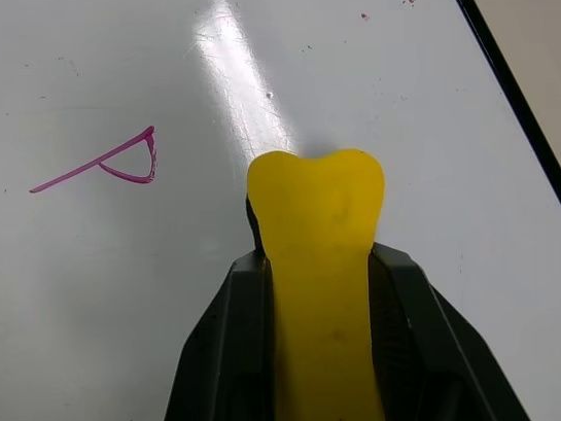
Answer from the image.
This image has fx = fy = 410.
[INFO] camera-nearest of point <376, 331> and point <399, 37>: point <376, 331>
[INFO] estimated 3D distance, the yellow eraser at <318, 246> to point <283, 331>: 2 cm
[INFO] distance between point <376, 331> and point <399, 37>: 8 cm
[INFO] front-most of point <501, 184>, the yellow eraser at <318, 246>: the yellow eraser at <318, 246>
